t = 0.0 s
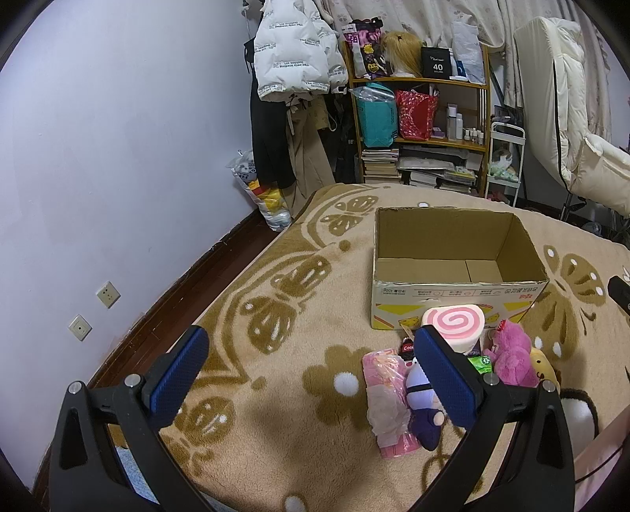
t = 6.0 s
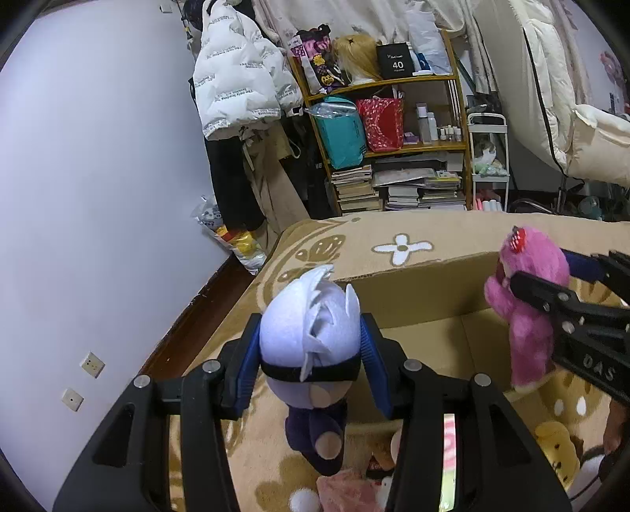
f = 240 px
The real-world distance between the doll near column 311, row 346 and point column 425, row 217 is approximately 0.511 m.
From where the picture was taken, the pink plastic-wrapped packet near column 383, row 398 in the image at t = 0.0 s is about 0.229 m away.
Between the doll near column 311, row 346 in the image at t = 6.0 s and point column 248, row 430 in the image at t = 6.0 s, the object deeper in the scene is point column 248, row 430 in the image at t = 6.0 s.
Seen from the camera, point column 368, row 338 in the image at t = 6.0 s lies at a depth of 0.091 m.
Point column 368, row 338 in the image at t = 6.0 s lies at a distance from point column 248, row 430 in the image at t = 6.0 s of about 0.263 m.
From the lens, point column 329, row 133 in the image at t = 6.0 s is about 0.950 m away.
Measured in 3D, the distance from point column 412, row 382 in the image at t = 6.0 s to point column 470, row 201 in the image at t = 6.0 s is 1.211 m.
